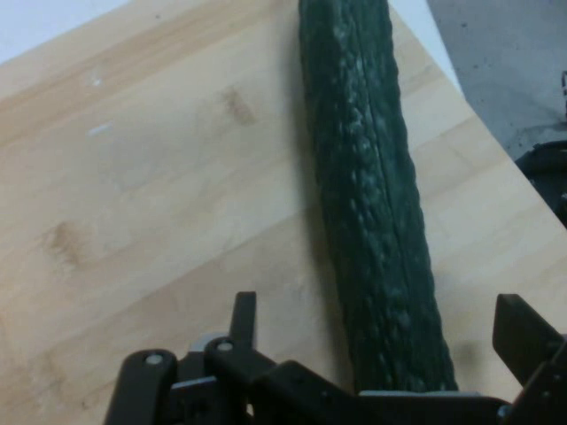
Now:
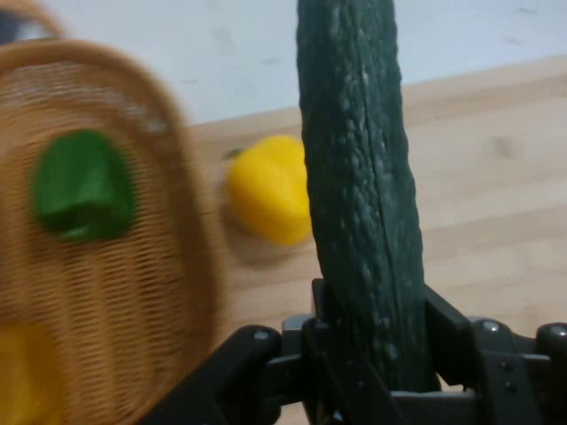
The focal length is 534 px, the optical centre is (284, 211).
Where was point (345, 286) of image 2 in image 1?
moved
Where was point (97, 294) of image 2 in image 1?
out of view
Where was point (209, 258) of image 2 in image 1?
out of view
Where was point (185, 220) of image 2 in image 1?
out of view
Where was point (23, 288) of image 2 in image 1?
out of view
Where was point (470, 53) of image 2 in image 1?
out of view
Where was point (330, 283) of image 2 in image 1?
moved
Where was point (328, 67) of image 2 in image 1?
moved
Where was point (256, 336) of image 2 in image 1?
on the gripper
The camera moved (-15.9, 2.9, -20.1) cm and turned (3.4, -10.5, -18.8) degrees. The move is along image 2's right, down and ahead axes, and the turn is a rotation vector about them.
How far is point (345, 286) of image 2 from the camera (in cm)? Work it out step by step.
Same point in image 1: it moved, so can't triangulate
Depth ≈ 14.6 cm
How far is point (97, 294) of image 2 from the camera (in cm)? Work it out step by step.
Same point in image 1: out of view, so can't triangulate
Depth ≈ 41.5 cm
